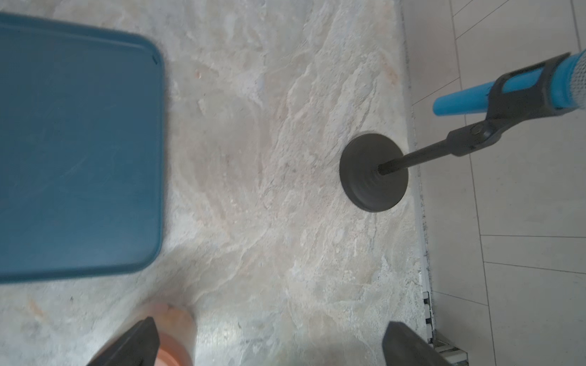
In this image, which is closer: the orange lid at x=175, y=356 or the microphone stand at x=373, y=172?
Answer:
orange lid
Which object, the surface at x=373, y=154 or the surface at x=86, y=198, has more distance to the camera?
Answer:
surface at x=373, y=154
How much distance separates the camera from the surface at x=460, y=241? (Unit: millimeters) Roughly is fine. Digits only.
Answer:
378
What's the depth of the surface at x=42, y=332 in this frame? (Unit: millimeters) Roughly is fine. Digits only.
Answer:
221
How long would a straight line from the surface at x=86, y=198 to the surface at x=274, y=73 be? (Unit: millimeters) Roughly is fine. Digits only.
Answer:
289
Where along the depth axis is the surface at x=176, y=134, counting from the camera? (Unit: millimeters) Roughly is fine. Digits only.
Answer:
299
